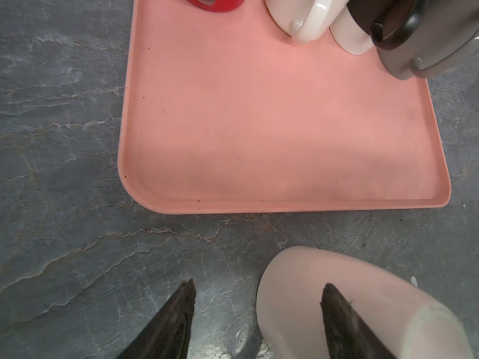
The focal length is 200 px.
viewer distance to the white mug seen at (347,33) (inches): 9.5
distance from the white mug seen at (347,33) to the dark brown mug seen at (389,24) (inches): 2.0
